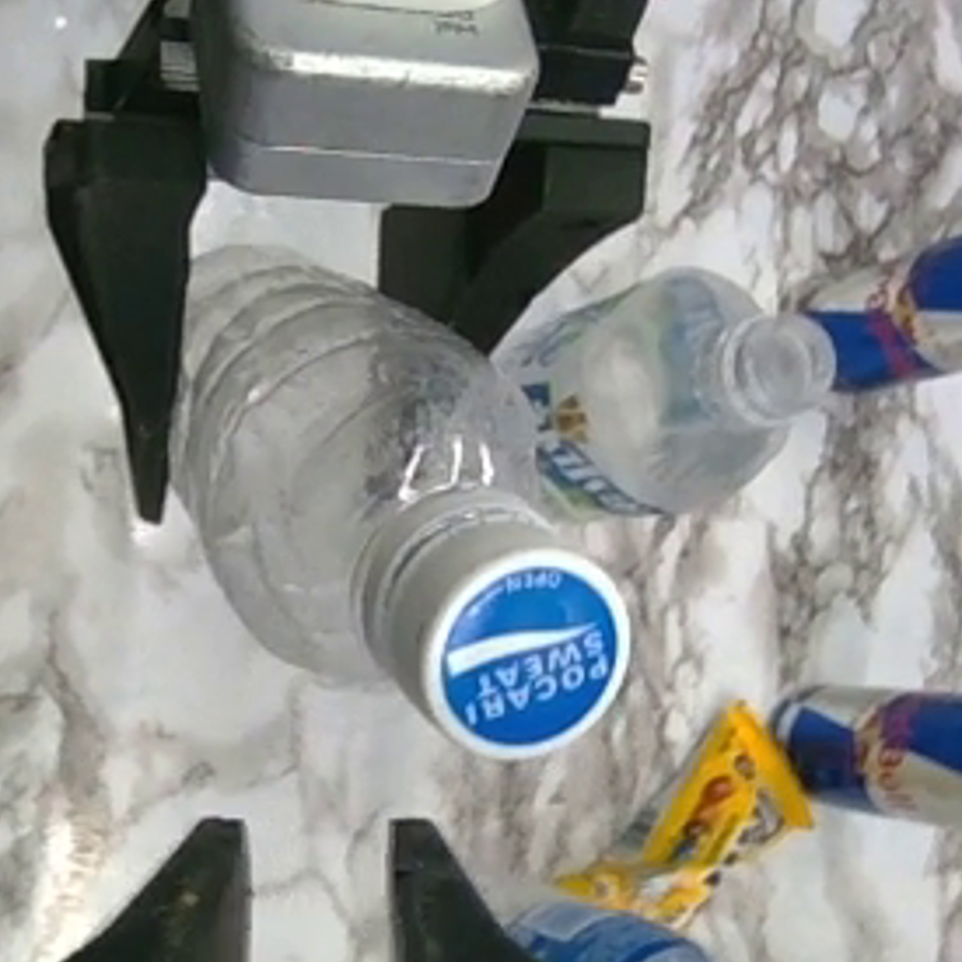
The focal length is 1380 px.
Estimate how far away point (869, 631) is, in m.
0.622
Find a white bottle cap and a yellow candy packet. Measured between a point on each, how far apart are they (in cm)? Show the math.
White bottle cap: at (491, 620), depth ≈ 17.3 cm
Yellow candy packet: at (732, 799), depth ≈ 56.4 cm
Offset in the image plane ≈ 14.6 cm
Depth offset = 56.4 - 17.3 = 39.1 cm
Straight-line distance = √(offset in the image plane² + depth offset²) = √(14.6² + 39.1²) = 41.7 cm
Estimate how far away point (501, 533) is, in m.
0.180
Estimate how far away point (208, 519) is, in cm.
23.2
